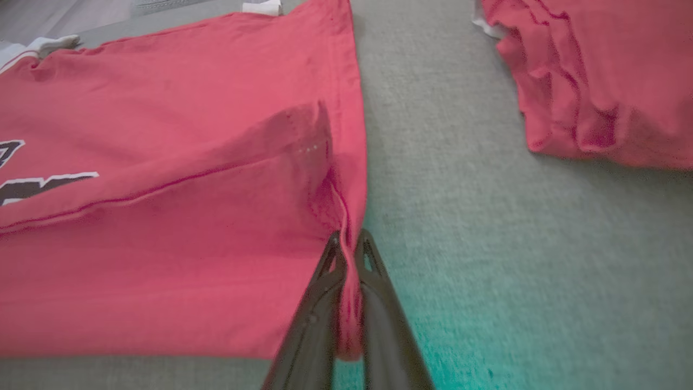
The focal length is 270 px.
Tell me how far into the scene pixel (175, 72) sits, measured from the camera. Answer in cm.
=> 17.6
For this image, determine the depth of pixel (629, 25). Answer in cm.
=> 11.4
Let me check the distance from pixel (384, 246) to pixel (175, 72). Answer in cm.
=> 18.2
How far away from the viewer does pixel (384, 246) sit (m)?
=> 0.112
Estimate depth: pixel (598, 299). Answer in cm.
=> 9.8
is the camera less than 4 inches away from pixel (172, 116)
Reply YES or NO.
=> NO
